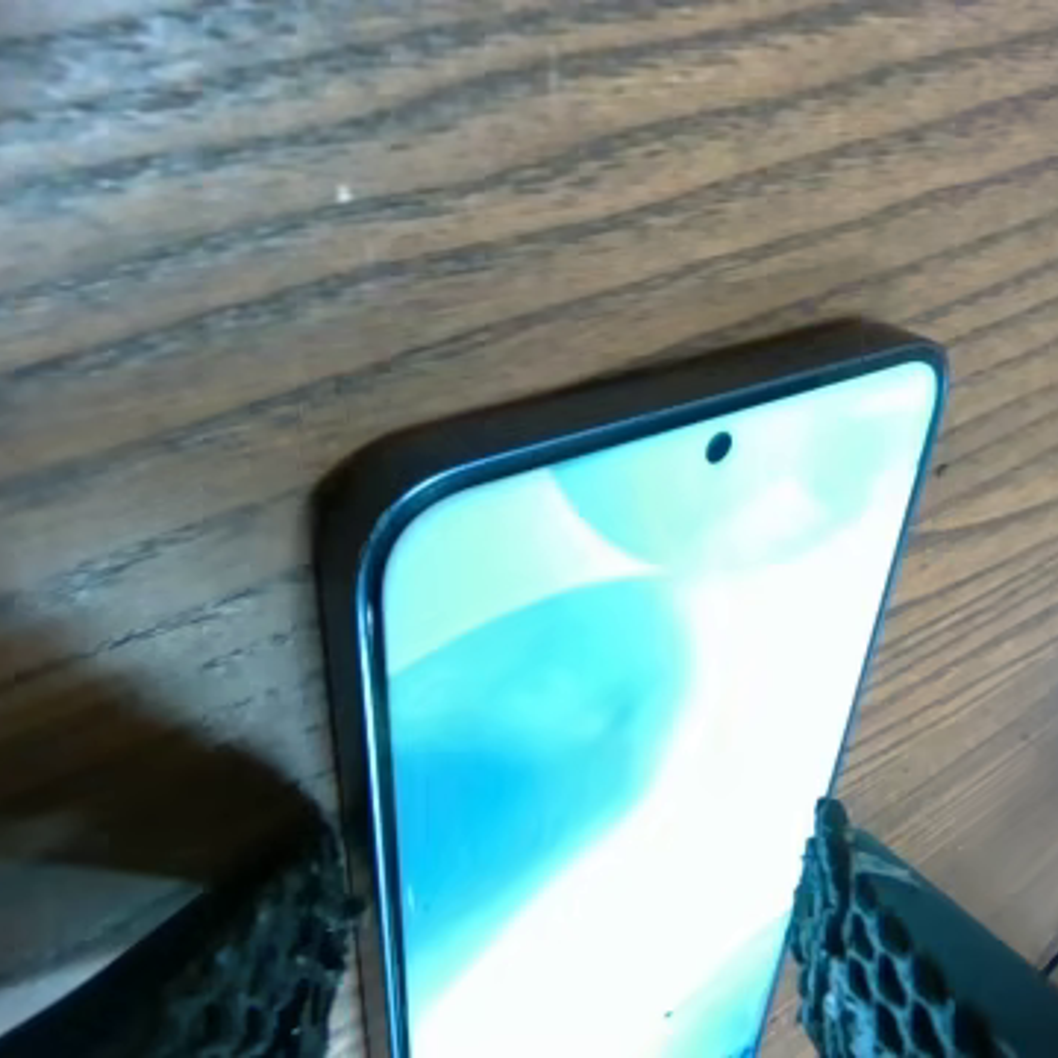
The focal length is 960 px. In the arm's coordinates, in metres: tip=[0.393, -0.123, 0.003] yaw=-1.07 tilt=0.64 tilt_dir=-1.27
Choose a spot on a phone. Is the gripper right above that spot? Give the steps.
Phone: at (609, 548)
Going straight down, the gripper lands at: (524, 814)
Gap right in the picture ~ 0.010 m
Gap up in the picture ~ 0.031 m
Picture right, in the arm's axes = (cos(yaw), sin(yaw)) = (cos(-1.07), sin(-1.07)) = (0.480, -0.877)
Picture up, in the arm's axes = (-sin(yaw), cos(yaw)) = (0.877, 0.480)
Move = gap right * picture right + gap up * picture up = 0.010 * (0.480, -0.877) + 0.031 * (0.877, 0.480) = (0.032, 0.006) m
Target = tip + move = (0.393, -0.123) + (0.032, 0.006) = (0.425, -0.117) m
Distance to move = sqrt(0.032**2 + 0.006**2) = 0.033 m
Lined up (within 0.02 m)? 0.033 >= 0.02, so no
